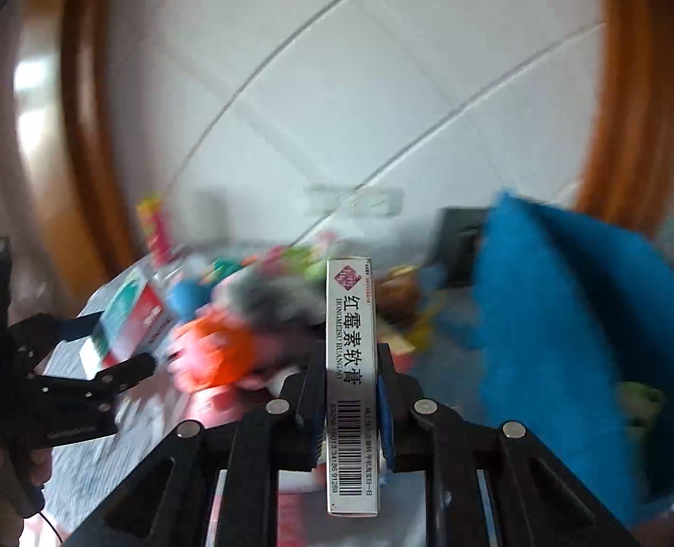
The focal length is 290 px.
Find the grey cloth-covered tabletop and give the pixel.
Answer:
(111, 450)

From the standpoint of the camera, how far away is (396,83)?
60.1 cm

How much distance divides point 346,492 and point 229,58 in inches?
32.96

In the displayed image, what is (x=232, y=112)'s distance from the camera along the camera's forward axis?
25.55 inches

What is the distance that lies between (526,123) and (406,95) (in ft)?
1.18

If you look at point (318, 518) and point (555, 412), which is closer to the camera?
point (555, 412)

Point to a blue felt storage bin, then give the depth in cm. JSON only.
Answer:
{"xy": [563, 336], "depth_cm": 20.8}

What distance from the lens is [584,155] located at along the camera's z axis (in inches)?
24.21

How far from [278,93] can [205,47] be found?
0.840ft

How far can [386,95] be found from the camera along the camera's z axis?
621mm

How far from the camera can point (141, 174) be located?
739mm

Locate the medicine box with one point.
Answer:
[130, 317]

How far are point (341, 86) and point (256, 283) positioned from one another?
0.53 m

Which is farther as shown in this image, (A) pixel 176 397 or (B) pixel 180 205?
(B) pixel 180 205

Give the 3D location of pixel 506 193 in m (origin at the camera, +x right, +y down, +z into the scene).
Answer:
(0.300, -0.144, 0.443)

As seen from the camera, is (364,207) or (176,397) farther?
(364,207)

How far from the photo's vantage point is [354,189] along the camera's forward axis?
0.77 meters

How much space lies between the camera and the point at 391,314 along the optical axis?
1.899 ft

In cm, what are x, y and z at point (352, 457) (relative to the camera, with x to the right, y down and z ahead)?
(0.6, 7.4, 10.1)

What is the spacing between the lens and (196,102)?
0.62m

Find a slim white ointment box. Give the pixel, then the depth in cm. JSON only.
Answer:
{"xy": [351, 383], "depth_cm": 11.2}
